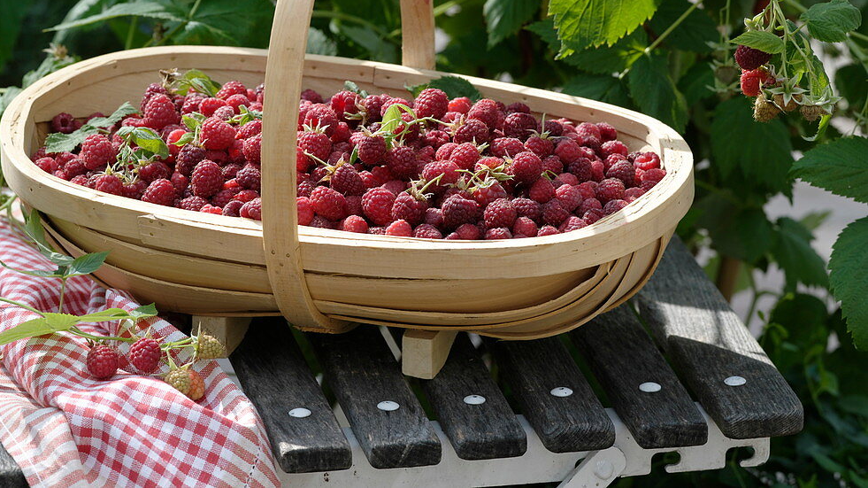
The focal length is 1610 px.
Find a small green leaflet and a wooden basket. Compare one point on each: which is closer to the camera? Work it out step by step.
Small green leaflet: pixel (87, 129), depth: about 111.7 cm
Wooden basket: pixel (321, 254), depth: about 94.0 cm
Depths: 94.0 < 111.7
Answer: wooden basket
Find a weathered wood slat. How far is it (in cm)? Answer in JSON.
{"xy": [716, 351], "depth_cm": 105.2}
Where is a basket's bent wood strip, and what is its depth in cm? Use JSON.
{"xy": [295, 48], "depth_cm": 92.9}
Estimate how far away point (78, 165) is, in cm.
106.1
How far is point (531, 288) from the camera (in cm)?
96.1
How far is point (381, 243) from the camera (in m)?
0.934
